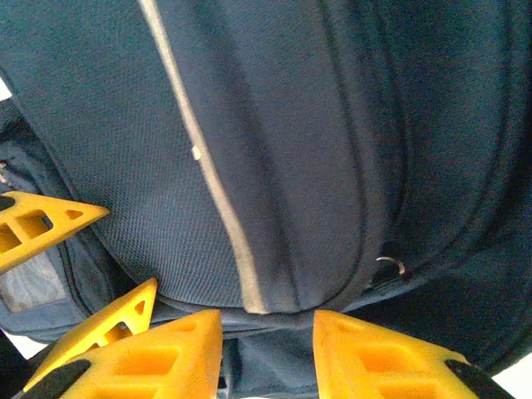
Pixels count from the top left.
need to line up on the bag seen at (355, 132), how much each way
Round it. Answer in a sentence.

To face the bag seen at (355, 132) head-on, the hand should translate 2 cm to the right and 5 cm up.

Depth reading at the bag seen at (355, 132)? Round it. Answer in a sentence.

Seen from the camera, the bag seen at (355, 132) lies at a depth of 9 cm.

